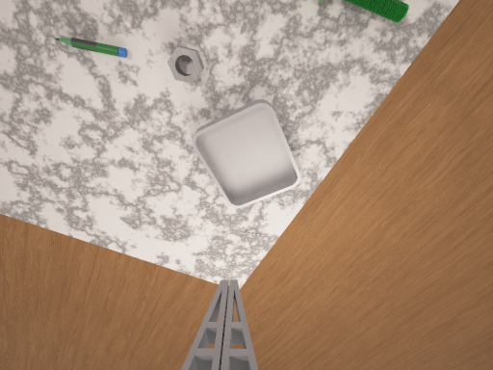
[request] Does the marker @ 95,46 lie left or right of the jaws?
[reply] left
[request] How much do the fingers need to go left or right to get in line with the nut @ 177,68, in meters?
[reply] left by 0.085 m
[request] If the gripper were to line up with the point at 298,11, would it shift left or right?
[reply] right
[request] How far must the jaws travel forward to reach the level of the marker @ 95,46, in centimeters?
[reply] approximately 28.0 cm
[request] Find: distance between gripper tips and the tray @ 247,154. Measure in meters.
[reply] approximately 0.300 m
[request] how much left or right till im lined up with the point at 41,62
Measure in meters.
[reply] left by 0.268 m
